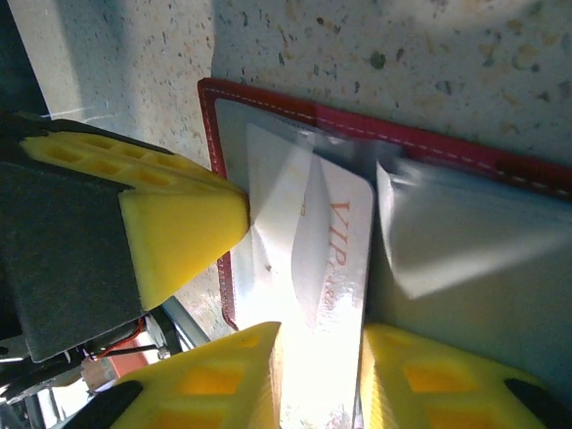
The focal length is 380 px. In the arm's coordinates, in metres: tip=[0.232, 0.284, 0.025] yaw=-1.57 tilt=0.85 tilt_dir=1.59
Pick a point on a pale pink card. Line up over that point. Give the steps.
Pale pink card: at (332, 243)
Spot straight below the gripper: (343, 324)
Gap right in the image ≈ -0.005 m
Gap up in the image ≈ 0.022 m
Image right, in the arm's axes = (cos(yaw), sin(yaw)) = (cos(-1.57), sin(-1.57)) = (0.001, -1.000)
Image up, in the arm's axes = (-sin(yaw), cos(yaw)) = (1.000, 0.001)
Move = gap right * image right + gap up * image up = -0.005 * (0.001, -1.000) + 0.022 * (1.000, 0.001) = (0.022, 0.005) m
Goal = tip + move = (0.232, 0.284) + (0.022, 0.005) = (0.254, 0.289) m
Distance to move = sqrt(0.022^2 + 0.005^2) = 0.023 m
Already lined up (within 0.02 m)? 0.023 >= 0.02, so no
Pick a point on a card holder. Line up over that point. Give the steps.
Card holder: at (411, 141)
Spot straight below the gripper: (343, 324)
Gap right in the image ≈ 0.010 m
Gap up in the image ≈ 0.050 m
Image right, in the arm's axes = (cos(yaw), sin(yaw)) = (cos(-1.57), sin(-1.57)) = (0.001, -1.000)
Image up, in the arm's axes = (-sin(yaw), cos(yaw)) = (1.000, 0.001)
Move = gap right * image right + gap up * image up = 0.010 * (0.001, -1.000) + 0.050 * (1.000, 0.001) = (0.050, -0.010) m
Goal = tip + move = (0.232, 0.284) + (0.050, -0.010) = (0.282, 0.274) m
Distance to move = sqrt(0.050^2 + (-0.010)^2) = 0.051 m
Already lined up (within 0.02 m)? 0.051 >= 0.02, so no
